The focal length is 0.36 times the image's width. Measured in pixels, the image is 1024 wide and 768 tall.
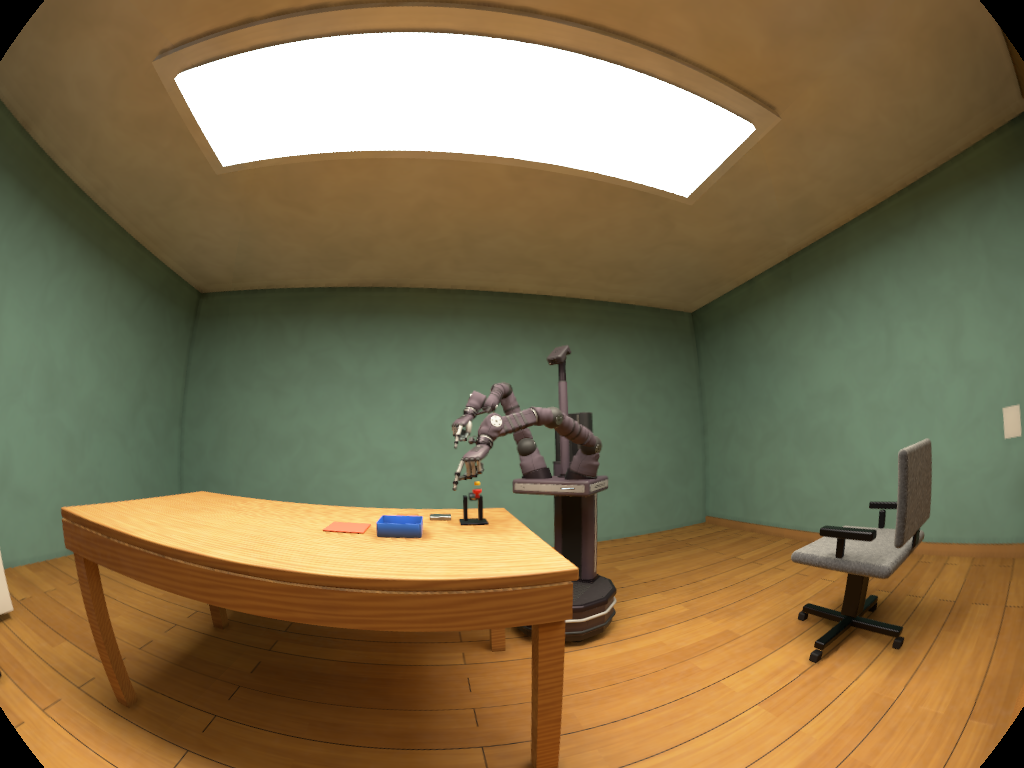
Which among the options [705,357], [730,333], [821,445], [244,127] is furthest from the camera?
[705,357]

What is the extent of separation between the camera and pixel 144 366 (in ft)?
7.541

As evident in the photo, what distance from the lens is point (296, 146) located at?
1.481m

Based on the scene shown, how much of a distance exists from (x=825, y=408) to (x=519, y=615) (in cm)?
332.8

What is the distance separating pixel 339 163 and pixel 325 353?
2.135m

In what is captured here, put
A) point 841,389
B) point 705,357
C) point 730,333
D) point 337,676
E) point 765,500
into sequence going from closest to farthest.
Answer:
1. point 337,676
2. point 841,389
3. point 765,500
4. point 730,333
5. point 705,357

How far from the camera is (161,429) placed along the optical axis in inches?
101.31

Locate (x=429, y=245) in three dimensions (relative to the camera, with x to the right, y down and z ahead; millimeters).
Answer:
(-720, -1209, 2974)

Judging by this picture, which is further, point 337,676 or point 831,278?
point 831,278

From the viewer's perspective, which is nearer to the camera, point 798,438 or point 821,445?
point 821,445

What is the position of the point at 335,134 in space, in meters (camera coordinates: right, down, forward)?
(-0.941, -1.331, 1.467)

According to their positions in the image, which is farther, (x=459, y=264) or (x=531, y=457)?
(x=459, y=264)

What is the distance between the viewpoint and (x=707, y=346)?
165.49 inches

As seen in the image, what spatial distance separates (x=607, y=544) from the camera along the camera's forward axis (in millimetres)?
3554

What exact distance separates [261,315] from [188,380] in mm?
1227

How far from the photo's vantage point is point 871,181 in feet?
4.814

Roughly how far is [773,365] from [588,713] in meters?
3.555

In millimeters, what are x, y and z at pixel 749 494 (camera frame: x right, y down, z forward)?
(2645, 1231, 3339)

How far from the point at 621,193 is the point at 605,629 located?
9.240ft

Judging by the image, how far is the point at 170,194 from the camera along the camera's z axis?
1609mm

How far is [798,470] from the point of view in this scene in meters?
2.710

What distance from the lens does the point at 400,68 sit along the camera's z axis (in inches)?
44.68

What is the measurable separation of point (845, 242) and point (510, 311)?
3.545 metres
